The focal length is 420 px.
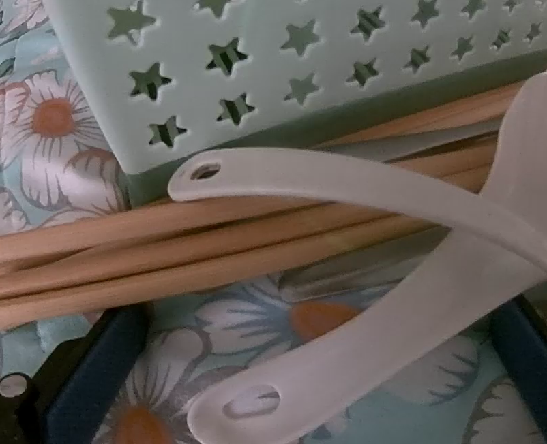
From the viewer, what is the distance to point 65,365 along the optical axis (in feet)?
0.256

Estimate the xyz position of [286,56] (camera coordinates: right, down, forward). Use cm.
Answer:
(0.2, -3.8, 9.3)

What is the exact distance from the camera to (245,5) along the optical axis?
79 mm

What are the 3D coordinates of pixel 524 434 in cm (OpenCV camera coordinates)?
(5.8, 5.3, 7.8)

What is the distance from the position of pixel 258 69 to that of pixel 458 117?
2.42 inches

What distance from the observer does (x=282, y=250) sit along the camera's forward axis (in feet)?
0.331

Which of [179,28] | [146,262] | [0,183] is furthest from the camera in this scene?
[0,183]

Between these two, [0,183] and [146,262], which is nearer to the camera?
[146,262]

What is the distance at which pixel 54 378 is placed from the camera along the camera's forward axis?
0.242 feet

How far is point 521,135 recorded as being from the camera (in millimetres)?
89

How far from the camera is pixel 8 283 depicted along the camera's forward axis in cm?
9.5

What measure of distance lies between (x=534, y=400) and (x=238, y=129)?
0.097m

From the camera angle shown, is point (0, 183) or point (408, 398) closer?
point (408, 398)

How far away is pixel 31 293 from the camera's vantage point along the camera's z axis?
9.6 centimetres

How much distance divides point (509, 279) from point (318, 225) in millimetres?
48

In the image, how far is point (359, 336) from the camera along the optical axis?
3.44 inches
